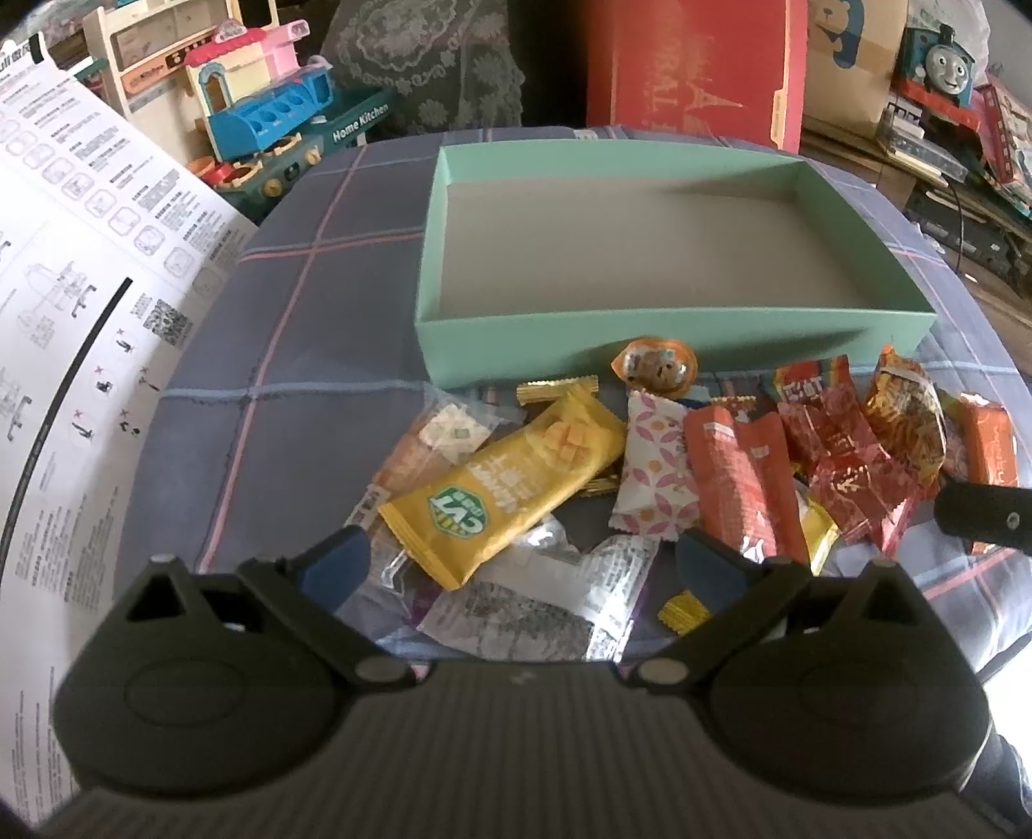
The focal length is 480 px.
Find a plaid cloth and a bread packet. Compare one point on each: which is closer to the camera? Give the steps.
Plaid cloth: pixel (295, 388), depth ≈ 29.9 cm
Bread packet: pixel (467, 514), depth ≈ 21.0 cm
Depths: 21.0 < 29.9
Answer: bread packet
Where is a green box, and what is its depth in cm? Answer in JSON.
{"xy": [560, 252], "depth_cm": 36.8}
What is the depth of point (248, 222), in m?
0.539
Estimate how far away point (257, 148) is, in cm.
62.2
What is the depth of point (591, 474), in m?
0.237
